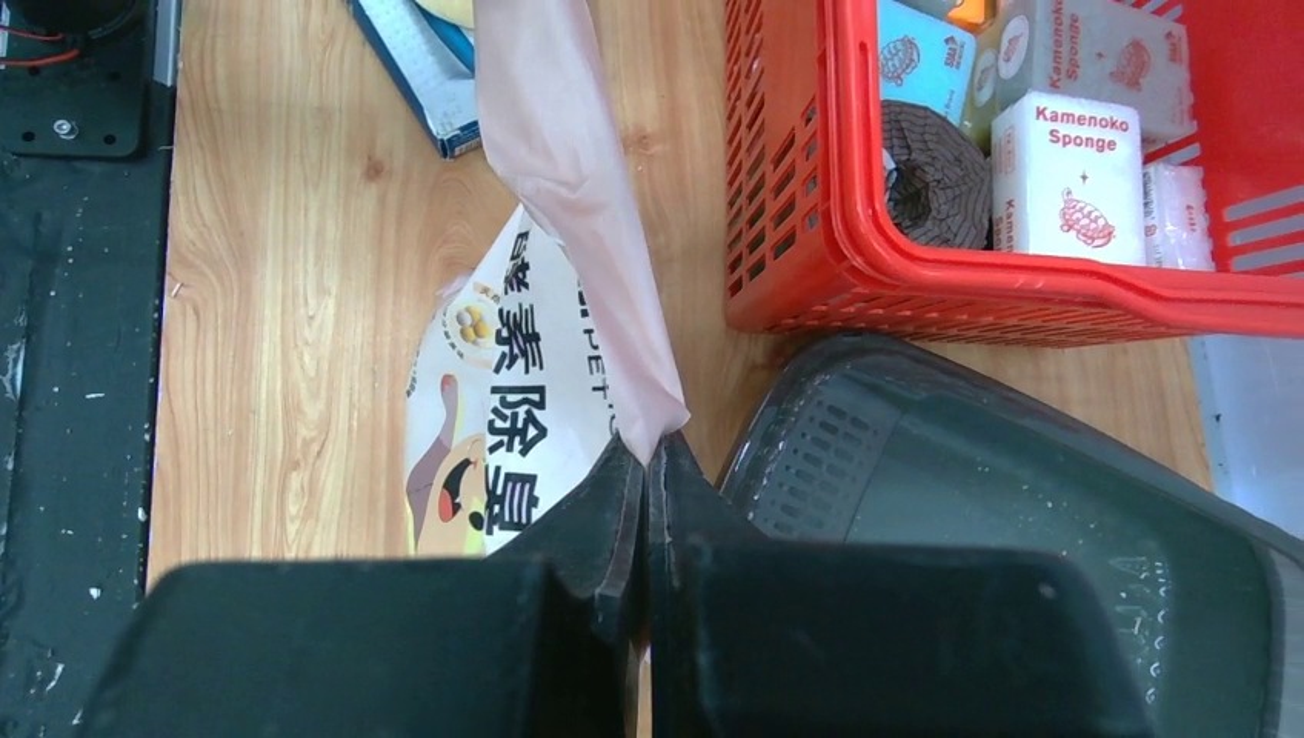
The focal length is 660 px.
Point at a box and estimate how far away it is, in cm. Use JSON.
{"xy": [1066, 139], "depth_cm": 33.4}
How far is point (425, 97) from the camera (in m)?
0.39
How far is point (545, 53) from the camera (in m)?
0.13
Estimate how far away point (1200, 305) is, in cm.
21.5
